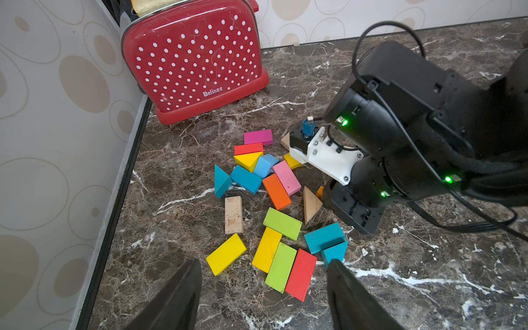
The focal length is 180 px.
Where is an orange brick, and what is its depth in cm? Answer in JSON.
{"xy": [277, 194], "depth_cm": 33.2}
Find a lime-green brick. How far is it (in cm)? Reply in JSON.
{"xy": [277, 276], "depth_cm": 27.7}
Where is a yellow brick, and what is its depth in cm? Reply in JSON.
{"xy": [231, 249], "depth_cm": 30.0}
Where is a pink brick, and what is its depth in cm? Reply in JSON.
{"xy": [288, 180], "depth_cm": 34.2}
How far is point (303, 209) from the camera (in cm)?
33.0
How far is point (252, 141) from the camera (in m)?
0.39
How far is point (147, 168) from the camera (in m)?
0.40
